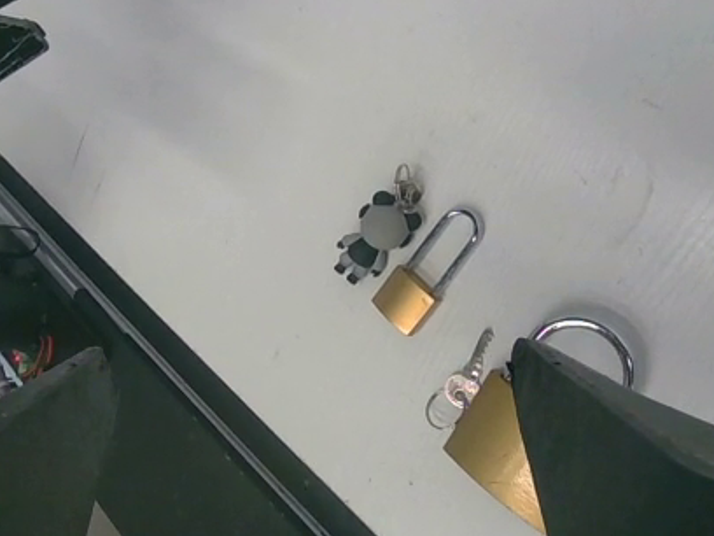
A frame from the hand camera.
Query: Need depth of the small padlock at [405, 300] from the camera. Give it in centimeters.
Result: Around 36.4cm
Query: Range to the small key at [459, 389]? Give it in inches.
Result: Around 13.9in
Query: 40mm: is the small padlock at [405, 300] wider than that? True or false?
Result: False
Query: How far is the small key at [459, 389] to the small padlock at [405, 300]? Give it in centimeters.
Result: Around 5.4cm
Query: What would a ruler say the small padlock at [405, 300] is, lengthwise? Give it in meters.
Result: Around 0.071m
